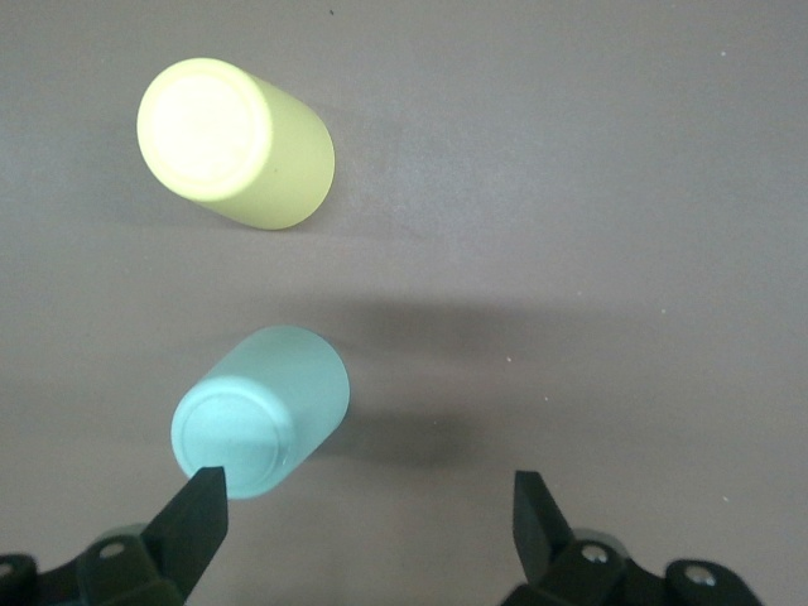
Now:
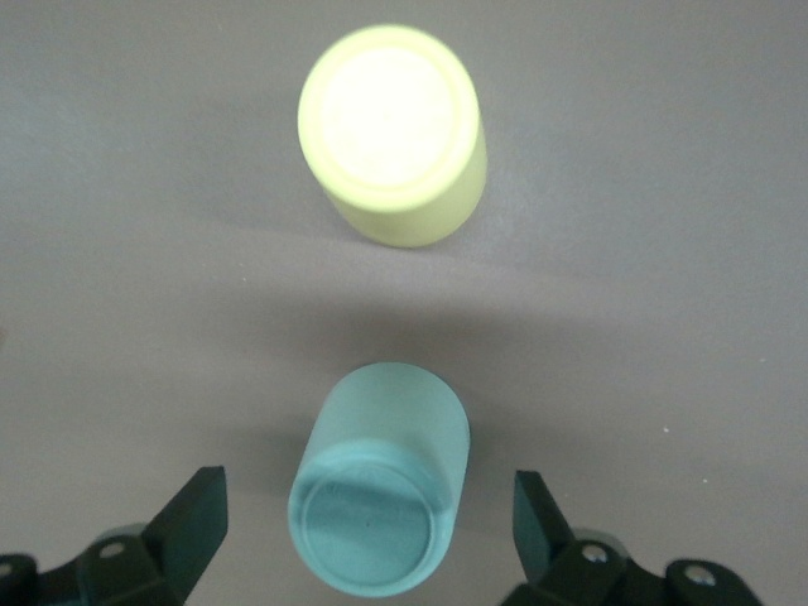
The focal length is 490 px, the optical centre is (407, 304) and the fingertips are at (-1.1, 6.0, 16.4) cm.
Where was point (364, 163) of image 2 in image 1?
[188, 165]
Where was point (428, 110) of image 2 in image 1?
[230, 120]
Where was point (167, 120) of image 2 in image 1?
[70, 143]
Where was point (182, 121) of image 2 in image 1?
[82, 143]
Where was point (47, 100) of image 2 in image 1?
out of view
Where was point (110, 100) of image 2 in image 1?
[20, 131]
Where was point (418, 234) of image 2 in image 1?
[271, 217]
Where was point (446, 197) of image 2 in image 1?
[261, 185]
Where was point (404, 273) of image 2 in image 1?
[279, 250]
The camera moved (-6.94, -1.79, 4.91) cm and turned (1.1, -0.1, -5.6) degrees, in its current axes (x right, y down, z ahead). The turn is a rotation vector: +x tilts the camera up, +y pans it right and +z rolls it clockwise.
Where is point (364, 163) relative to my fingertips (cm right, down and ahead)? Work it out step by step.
Match in image 1: (188, 165)
Lens distortion: small
Corrected for the turn = (188, 165) rotated by (-1.1, 0.1, 5.6) degrees = (204, 155)
Parallax in x = 204 - 364 = -160 px
Pixels from centre = 204 - 407 = -203 px
Depth = (focal length * move right - pixels from centre * move ahead) / parallax = (490 * (-6.94) - (-203) * 4.91) / (-160) = (-3400.6 - (-996.73)) / (-160) = -2403.87 / (-160) = 15.0 cm
Right of the camera = (x - centre x) * depth / focal length = (364 - 407) * 15.0 / 490 = -1.3 cm
Down from the camera = (y - centre y) * depth / focal length = (163 - 304) * 15.0 / 490 = -4.3 cm
From the fingertips = (right, down, depth) - fingertips = (-1.3, -4.3, 15.0) - (-1.1, 6.0, 16.4) = (-0.2, -10.3, -1.4) cm
Would the fingertips close on that exact spot? no
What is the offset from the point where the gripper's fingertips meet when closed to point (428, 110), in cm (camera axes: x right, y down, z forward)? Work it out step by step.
Match in image 1: (230, 120)
Lens distortion: small
Corrected for the turn = (230, 120) rotated by (-1.1, 0.1, 5.6) degrees = (250, 115)
Parallax in x = 250 - 428 = -178 px
Pixels from centre = 250 - 407 = -157 px
Depth = (focal length * move right - pixels from centre * move ahead) / parallax = (490 * (-6.94) - (-157) * 4.91) / (-178) = (-3400.6 - (-770.87)) / (-178) = -2629.73 / (-178) = 14.8 cm
Right of the camera = (x - centre x) * depth / focal length = (428 - 407) * 14.8 / 490 = 0.6 cm
Down from the camera = (y - centre y) * depth / focal length = (110 - 304) * 14.8 / 490 = -5.9 cm
From the fingertips = (right, down, depth) - fingertips = (0.6, -5.9, 14.8) - (-1.1, 6.0, 16.4) = (1.7, -11.9, -1.6) cm
Would the fingertips close on that exact spot? no
